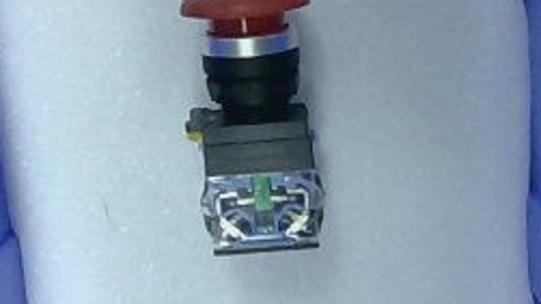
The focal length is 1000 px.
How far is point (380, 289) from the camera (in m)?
0.344
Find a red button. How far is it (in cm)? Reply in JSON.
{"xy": [240, 9], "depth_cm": 28.9}
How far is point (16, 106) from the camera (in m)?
0.332
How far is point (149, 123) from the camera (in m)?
0.333
